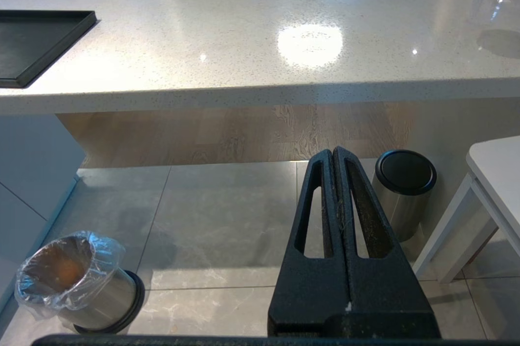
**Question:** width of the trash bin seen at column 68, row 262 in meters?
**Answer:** 0.249 metres

